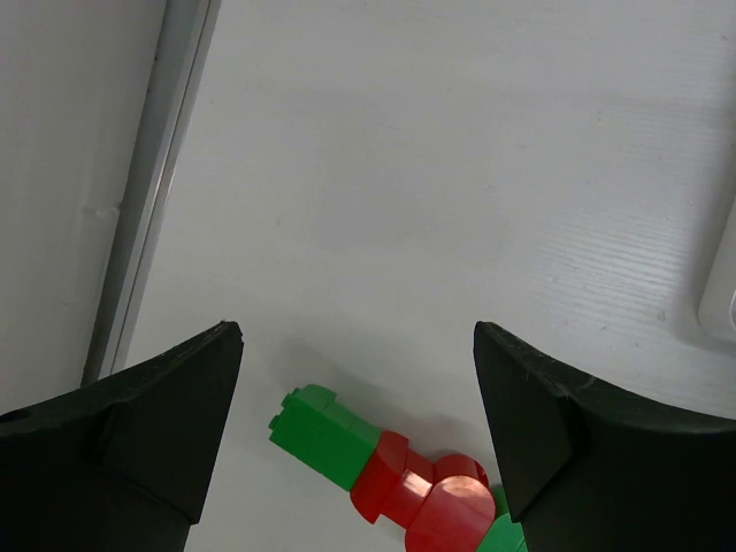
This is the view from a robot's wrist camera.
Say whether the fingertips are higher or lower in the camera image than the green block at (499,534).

higher

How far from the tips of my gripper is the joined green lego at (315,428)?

142 mm

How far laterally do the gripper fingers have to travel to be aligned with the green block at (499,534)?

right 78 mm

